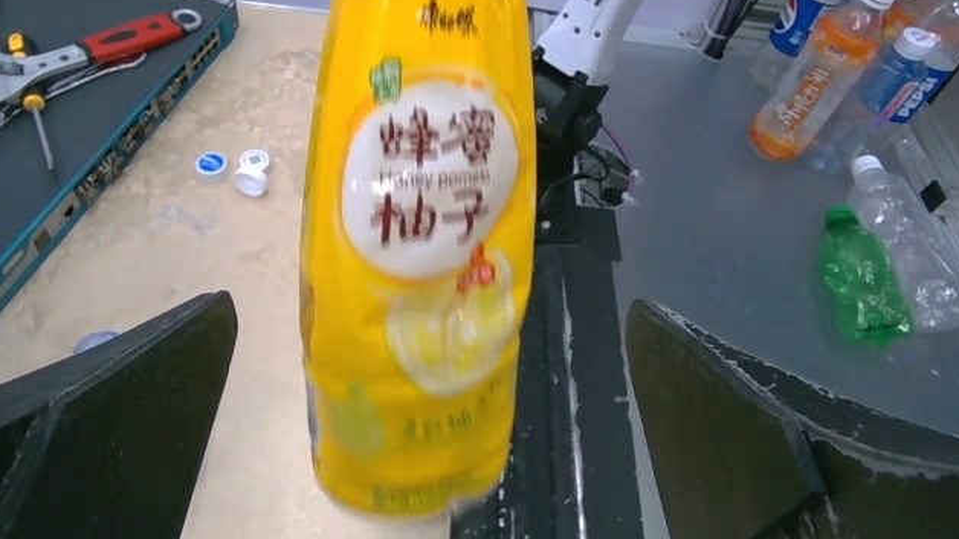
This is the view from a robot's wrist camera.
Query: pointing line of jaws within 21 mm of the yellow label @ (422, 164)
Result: yes
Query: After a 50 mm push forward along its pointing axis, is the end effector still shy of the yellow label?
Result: no
